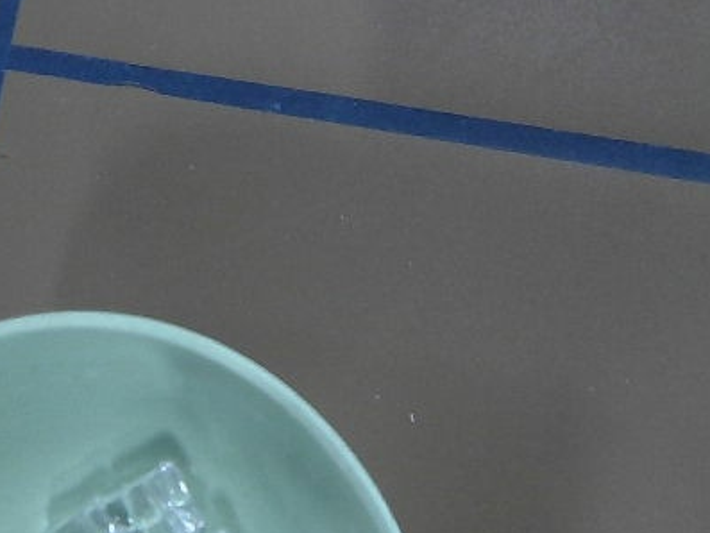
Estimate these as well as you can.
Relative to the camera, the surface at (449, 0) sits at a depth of 288 mm.
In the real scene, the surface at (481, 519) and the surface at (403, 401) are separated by 47 mm, point to point.
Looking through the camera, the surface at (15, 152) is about 311 mm away.
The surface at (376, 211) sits 290 mm from the camera.
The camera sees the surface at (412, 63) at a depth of 290 mm.
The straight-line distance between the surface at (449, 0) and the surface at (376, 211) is 79 mm.
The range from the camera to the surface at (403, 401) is 287 mm.
